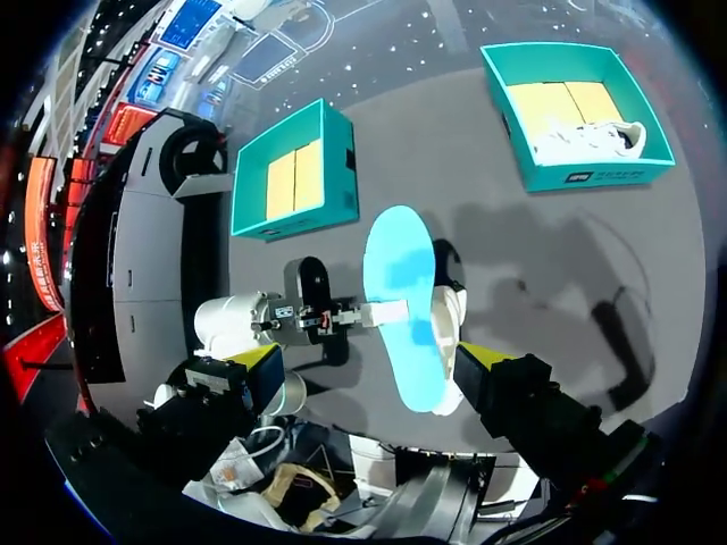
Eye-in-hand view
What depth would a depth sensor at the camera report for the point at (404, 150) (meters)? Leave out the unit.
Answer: 0.538
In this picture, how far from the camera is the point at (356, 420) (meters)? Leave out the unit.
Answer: 0.576
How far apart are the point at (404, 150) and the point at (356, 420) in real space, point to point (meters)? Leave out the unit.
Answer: 0.732
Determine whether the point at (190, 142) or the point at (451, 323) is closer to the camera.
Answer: point at (451, 323)
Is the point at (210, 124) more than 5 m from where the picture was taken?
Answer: No.
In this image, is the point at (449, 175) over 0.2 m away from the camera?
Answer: Yes.
